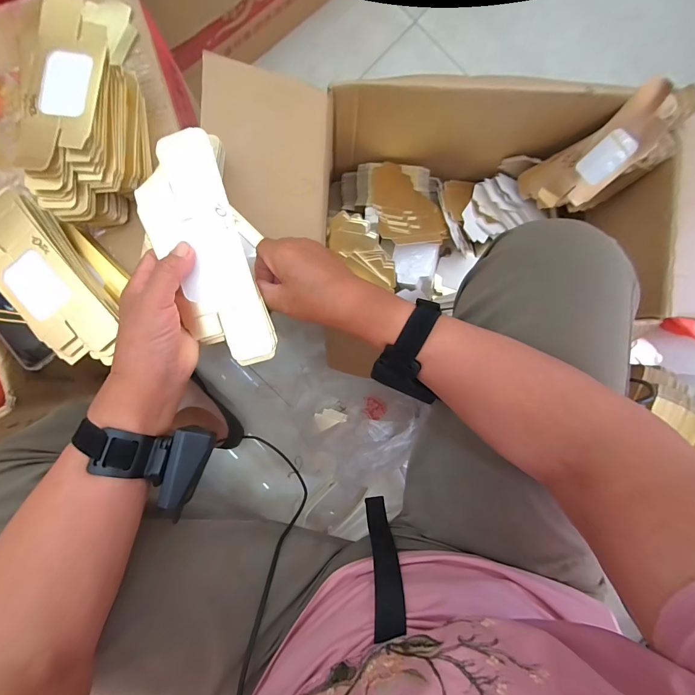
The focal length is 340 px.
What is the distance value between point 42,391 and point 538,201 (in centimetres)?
90.3

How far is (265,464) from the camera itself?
790mm

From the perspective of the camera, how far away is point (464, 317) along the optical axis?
35.3 centimetres

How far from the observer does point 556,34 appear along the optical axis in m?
0.801

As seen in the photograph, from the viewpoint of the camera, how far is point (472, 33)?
0.795 m

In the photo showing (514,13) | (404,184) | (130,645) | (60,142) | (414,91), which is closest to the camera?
(130,645)

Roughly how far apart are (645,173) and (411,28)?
0.585m

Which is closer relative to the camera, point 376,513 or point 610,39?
point 376,513

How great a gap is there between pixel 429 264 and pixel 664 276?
0.353m

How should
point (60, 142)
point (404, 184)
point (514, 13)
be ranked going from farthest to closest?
point (514, 13)
point (404, 184)
point (60, 142)

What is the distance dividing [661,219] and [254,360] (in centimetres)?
64.8

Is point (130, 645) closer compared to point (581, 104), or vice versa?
point (130, 645)

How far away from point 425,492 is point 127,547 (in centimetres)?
29.7

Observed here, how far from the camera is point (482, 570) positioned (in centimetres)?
30.9

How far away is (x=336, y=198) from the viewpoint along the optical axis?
0.782 meters

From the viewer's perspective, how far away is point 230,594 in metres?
0.330

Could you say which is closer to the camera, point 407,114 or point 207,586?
point 207,586

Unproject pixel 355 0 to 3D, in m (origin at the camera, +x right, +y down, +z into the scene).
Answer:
(0.016, -0.722, 0.757)

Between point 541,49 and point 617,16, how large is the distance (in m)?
0.145

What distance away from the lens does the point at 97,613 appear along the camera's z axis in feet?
0.812

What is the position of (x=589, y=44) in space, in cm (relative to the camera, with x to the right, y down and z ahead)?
(53.7, -66.9, 80.1)

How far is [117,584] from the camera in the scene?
26.7 centimetres

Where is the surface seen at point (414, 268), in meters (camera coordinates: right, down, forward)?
(0.121, -0.141, 0.631)
